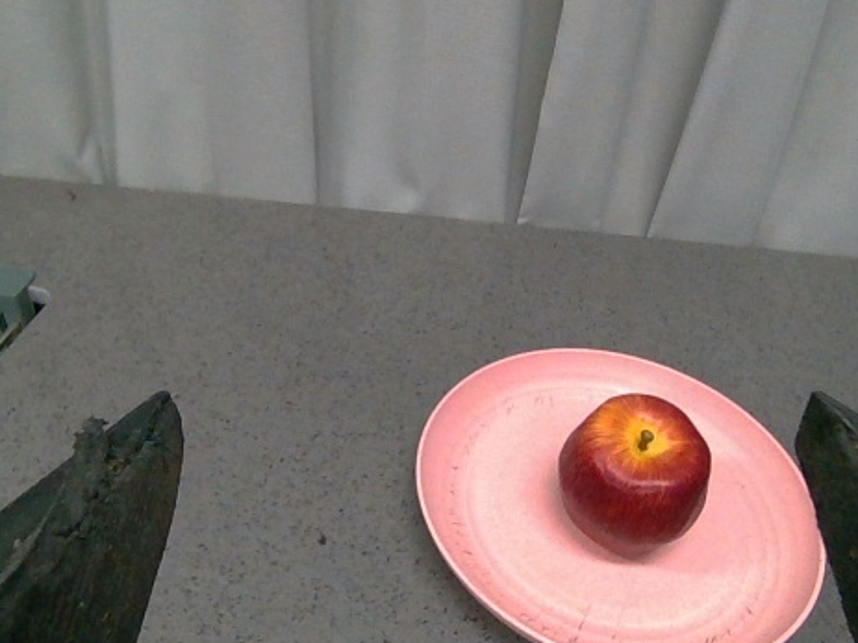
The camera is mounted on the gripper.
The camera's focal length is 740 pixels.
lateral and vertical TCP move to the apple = right: 0.103 meters / down: 0.202 meters
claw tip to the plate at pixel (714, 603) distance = 0.356 meters
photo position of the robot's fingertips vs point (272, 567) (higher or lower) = higher
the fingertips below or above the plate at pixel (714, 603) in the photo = above
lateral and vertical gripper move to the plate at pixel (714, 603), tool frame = right: 0.149 meters / down: 0.274 meters
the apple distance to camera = 0.377 meters
